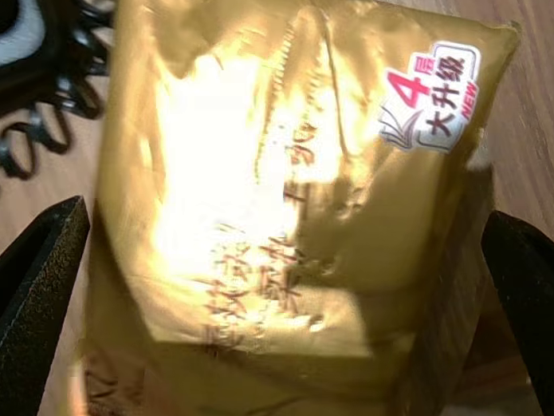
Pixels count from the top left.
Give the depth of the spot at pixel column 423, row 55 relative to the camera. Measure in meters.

0.119 m

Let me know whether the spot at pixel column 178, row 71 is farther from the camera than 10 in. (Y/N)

N

